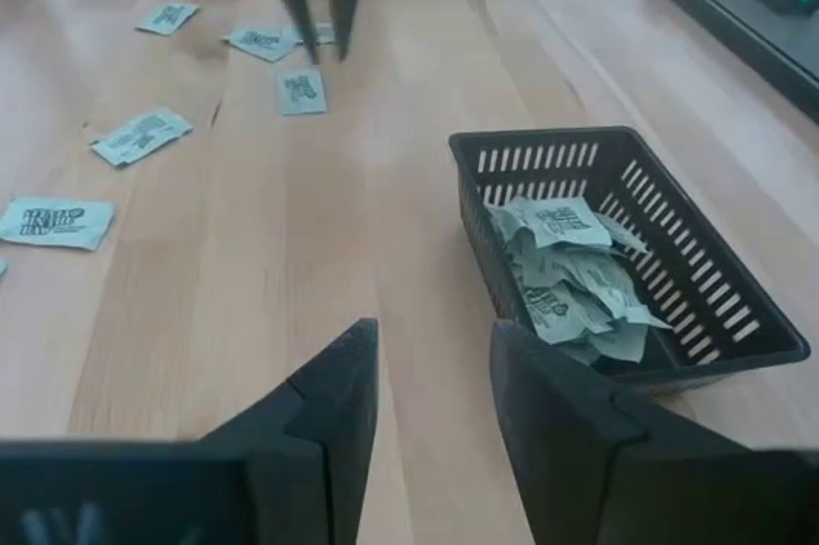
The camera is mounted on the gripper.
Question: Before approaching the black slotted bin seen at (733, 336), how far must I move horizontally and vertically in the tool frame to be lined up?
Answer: right 0.144 m, down 0.051 m

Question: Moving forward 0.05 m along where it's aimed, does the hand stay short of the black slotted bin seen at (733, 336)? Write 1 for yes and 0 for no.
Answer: 1

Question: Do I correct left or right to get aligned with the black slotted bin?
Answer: right

